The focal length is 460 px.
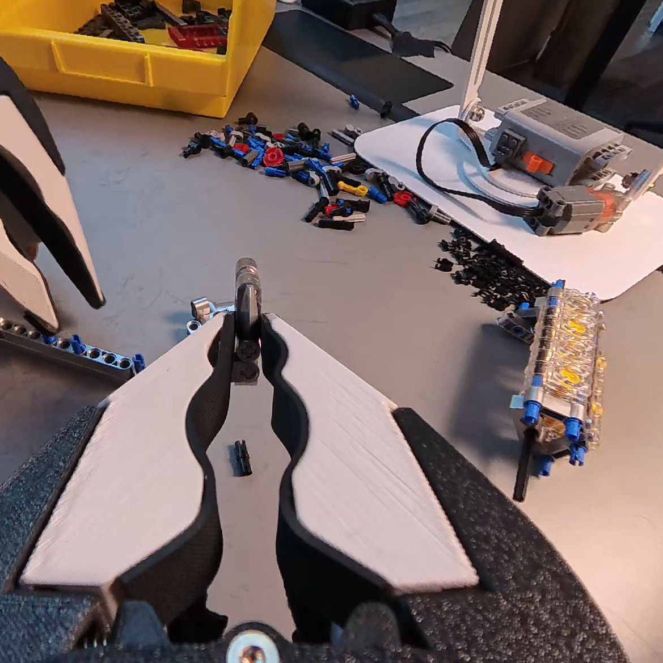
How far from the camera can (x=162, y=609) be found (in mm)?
64

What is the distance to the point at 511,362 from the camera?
0.27 metres

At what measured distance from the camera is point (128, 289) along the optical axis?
25.1cm

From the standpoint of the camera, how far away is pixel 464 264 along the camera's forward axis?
319 mm

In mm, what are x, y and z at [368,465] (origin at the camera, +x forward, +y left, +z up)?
(83, -6, -25)

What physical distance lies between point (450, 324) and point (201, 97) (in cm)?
27.6

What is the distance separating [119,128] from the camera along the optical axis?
367mm

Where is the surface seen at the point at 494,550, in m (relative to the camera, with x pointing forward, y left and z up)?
(0.071, -0.023, -0.033)

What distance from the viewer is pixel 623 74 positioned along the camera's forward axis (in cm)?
269.8

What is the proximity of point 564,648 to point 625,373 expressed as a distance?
0.833 ft

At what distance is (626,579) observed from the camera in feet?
0.65

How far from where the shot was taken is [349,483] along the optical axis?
0.08 metres

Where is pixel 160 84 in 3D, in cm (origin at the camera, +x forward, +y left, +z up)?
(36.3, 14.0, 19.5)

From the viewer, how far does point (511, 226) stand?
351mm
